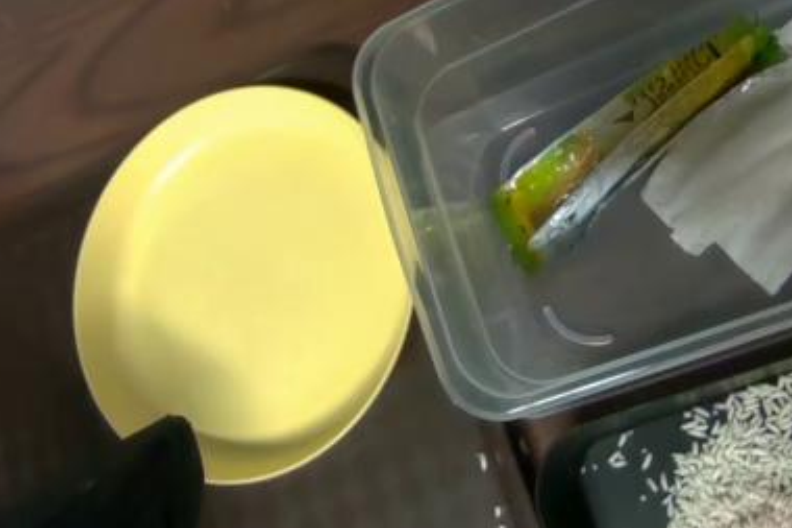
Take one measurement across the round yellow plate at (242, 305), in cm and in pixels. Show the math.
True size ≈ 18.4 cm
Edge pixels: (182, 111), (285, 470)
Apparent size = √((285 - 182)² + (470 - 111)²) = 373 px
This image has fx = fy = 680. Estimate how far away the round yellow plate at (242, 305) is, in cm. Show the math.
Distance = focal length × true size / apparent size = 680 × 18.4 / 373 = 33.5 cm
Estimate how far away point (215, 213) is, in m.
0.345
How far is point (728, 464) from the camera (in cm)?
25.9
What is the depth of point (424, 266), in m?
0.212
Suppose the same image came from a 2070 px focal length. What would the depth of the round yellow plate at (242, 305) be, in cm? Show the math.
Distance = focal length × true size / apparent size = 2070 × 18.4 / 373 = 102.1 cm
